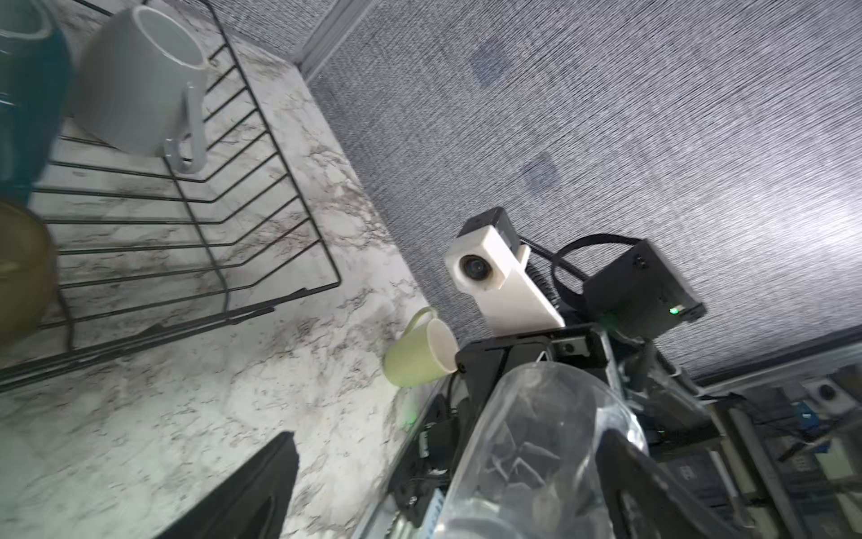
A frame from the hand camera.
**Question:** Pulled directly away from the camera, would the grey mug at (142, 73) lead the way ahead of the yellow-green cup at (420, 356)?
**Answer:** no

**Question:** If the robot clears objects from left to right in the image, which does it pick first, the grey mug at (142, 73) or the yellow-green cup at (420, 356)?
**Answer:** the grey mug

**Question:** If the gripper moved a little to the right in this view, would it get closer to the grey mug at (142, 73)?
**Answer:** no

**Question:** With y measured downward from the top of the image, whose center has the lower y number, the grey mug at (142, 73) or the yellow-green cup at (420, 356)?
**Answer:** the grey mug

**Question:** Relative to the grey mug at (142, 73), does the yellow-green cup at (420, 356) belong to the foreground or the background of the shot?
**Answer:** the background

